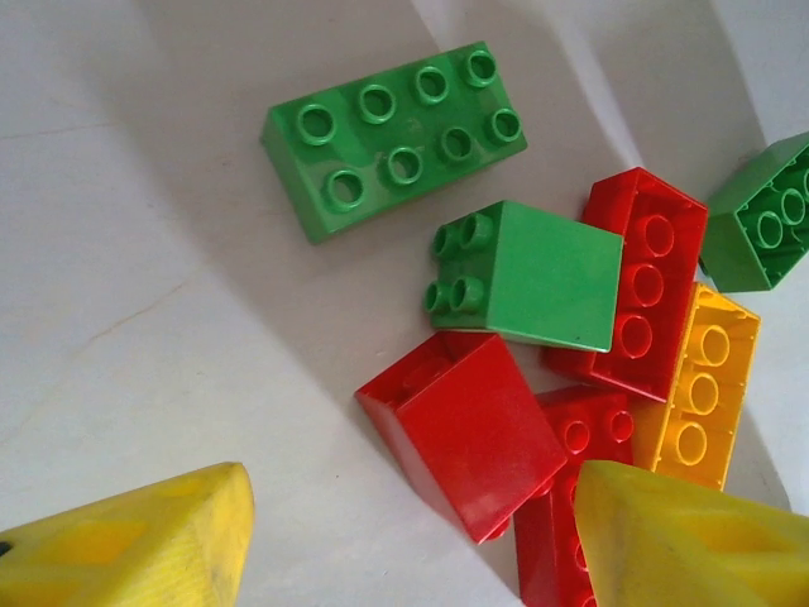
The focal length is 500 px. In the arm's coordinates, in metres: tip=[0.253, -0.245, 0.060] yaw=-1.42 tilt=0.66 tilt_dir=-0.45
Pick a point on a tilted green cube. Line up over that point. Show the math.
Tilted green cube: at (531, 271)
Spot straight below the gripper: (347, 445)
Offset right in the image ≈ 0.036 m
Offset up in the image ≈ 0.044 m
Image right, in the arm's axes = (cos(yaw), sin(yaw)) = (cos(-1.42), sin(-1.42)) = (0.150, -0.989)
Image up, in the arm's axes = (-sin(yaw), cos(yaw)) = (0.989, 0.150)
Move = offset right · image right + offset up · image up = 0.036 · (0.150, -0.989) + 0.044 · (0.989, 0.150) = (0.049, -0.029) m
Target = tip + move = (0.253, -0.245) + (0.049, -0.029) = (0.302, -0.274) m
Distance to move = √(0.049² + (-0.029)²) = 0.057 m
Already lined up (within 0.02 m)? 0.057 ≥ 0.02, so no
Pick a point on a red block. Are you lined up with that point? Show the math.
Red block: at (462, 431)
Spot straight below the gripper: (347, 445)
Offset right in the image ≈ 0.017 m
Offset up in the image ≈ 0.007 m
Image right, in the arm's axes = (cos(yaw), sin(yaw)) = (cos(-1.42), sin(-1.42)) = (0.150, -0.989)
Image up, in the arm's axes = (-sin(yaw), cos(yaw)) = (0.989, 0.150)
Move = offset right · image right + offset up · image up = 0.017 · (0.150, -0.989) + 0.007 · (0.989, 0.150) = (0.009, -0.016) m
Target = tip + move = (0.253, -0.245) + (0.009, -0.016) = (0.262, -0.261) m
Distance to move = √(0.009² + (-0.016)²) = 0.018 m
Lined up (within 0.02 m)? 0.018 < 0.02, so yes
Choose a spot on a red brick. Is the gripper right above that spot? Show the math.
Red brick: at (645, 285)
Spot straight below the gripper: (347, 445)
Offset right in the image ≈ 0.087 m
Offset up in the image ≈ 0.043 m
Image right, in the arm's axes = (cos(yaw), sin(yaw)) = (cos(-1.42), sin(-1.42)) = (0.150, -0.989)
Image up, in the arm's axes = (-sin(yaw), cos(yaw)) = (0.989, 0.150)
Move = offset right · image right + offset up · image up = 0.087 · (0.150, -0.989) + 0.043 · (0.989, 0.150) = (0.056, -0.080) m
Target = tip + move = (0.253, -0.245) + (0.056, -0.080) = (0.309, -0.325) m
Distance to move = √(0.056² + (-0.080)²) = 0.098 m
Lined up (within 0.02 m)? 0.098 ≥ 0.02, so no
